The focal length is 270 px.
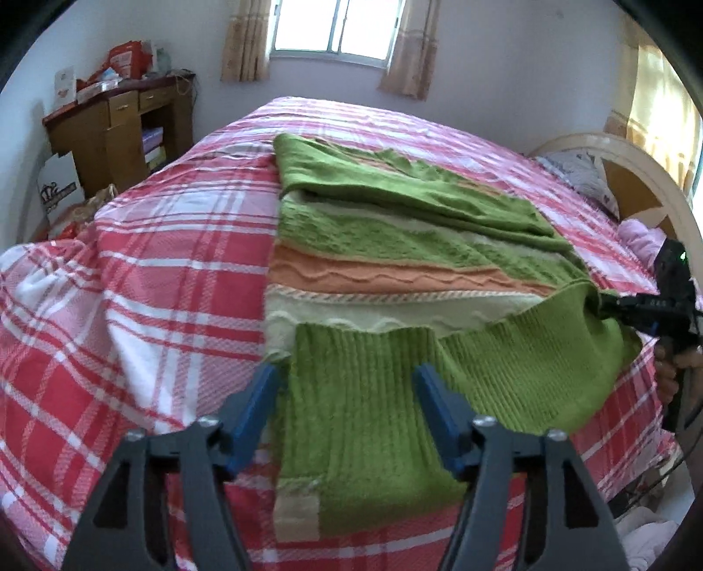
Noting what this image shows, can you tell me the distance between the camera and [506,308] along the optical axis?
171mm

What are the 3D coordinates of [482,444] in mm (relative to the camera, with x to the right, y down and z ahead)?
(43, 44, 66)

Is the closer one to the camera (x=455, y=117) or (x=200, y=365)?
(x=200, y=365)

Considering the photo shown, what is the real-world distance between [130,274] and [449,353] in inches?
8.31

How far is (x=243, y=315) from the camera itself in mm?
146

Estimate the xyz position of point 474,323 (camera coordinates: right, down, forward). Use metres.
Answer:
(0.087, 0.016, 0.164)

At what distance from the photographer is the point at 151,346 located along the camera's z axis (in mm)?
119

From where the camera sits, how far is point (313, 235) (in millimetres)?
181

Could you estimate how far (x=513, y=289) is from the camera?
0.610 ft

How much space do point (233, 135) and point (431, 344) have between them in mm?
505

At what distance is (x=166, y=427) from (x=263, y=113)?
82.4 cm

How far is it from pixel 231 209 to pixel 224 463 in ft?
0.653

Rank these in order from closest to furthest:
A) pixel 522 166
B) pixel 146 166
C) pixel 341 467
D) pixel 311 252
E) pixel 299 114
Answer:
pixel 341 467
pixel 311 252
pixel 299 114
pixel 522 166
pixel 146 166

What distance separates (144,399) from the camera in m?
0.095

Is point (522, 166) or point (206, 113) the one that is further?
point (206, 113)

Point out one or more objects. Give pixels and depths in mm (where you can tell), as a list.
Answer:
- window (334, 26)
- curved headboard (637, 175)
- green knit sweater (395, 228): 217 mm
- red plaid bed (154, 263): 153 mm
- wooden desk (118, 118)
- ribbed green hem (351, 395): 118 mm

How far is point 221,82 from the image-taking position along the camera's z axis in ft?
4.721

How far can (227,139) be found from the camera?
388 mm
